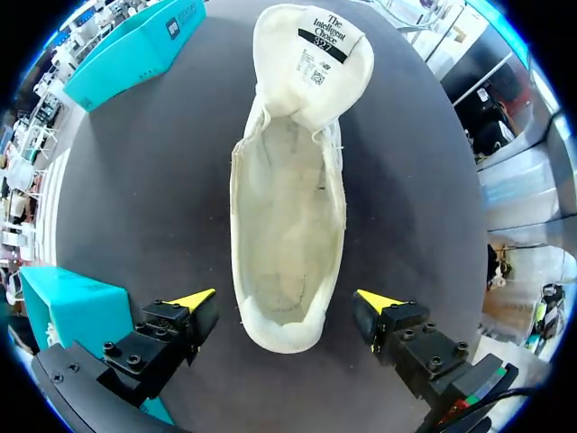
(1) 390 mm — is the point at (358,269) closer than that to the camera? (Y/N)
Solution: Y
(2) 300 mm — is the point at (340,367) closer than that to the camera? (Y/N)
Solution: Y
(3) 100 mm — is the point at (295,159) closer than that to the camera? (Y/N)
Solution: N
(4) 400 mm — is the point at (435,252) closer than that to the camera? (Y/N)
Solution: Y
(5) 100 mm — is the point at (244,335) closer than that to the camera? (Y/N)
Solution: N
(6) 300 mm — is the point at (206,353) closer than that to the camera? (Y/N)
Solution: Y
